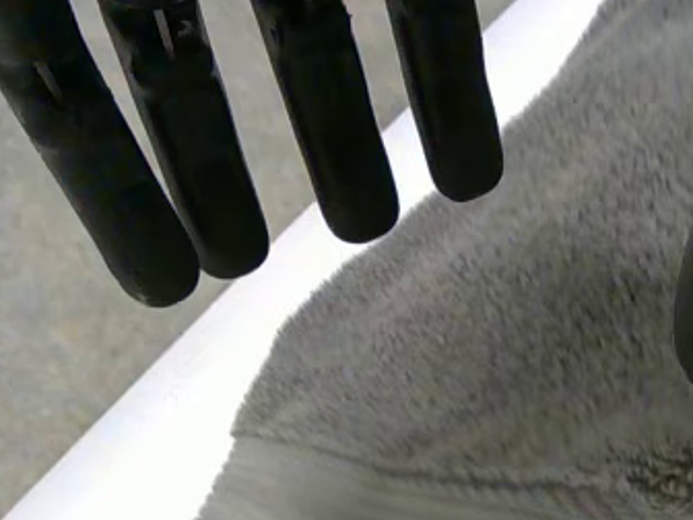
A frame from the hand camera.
Question: Is it more than 110 centimetres from the camera to the spot at x=392, y=46?
A. No
B. Yes
Answer: A

Question: Roughly how much farther back than the spot at x=102, y=465 is the spot at x=102, y=325?
A. 10.0 centimetres
B. 2.5 centimetres
C. 5.0 centimetres
Answer: A

Question: What distance is the spot at x=3, y=355 from the camera at?
A. 193.3 centimetres
B. 64.5 centimetres
C. 111.6 centimetres
D. 37.2 centimetres
Answer: B

Question: Estimate how far from the lens the spot at x=15, y=310 is.
A. 64.5 centimetres
B. 20.1 centimetres
C. 36.0 centimetres
Answer: A

Question: please estimate depth for the spot at x=71, y=405
A. 66.2 centimetres
B. 304.9 centimetres
C. 142.0 centimetres
Answer: A

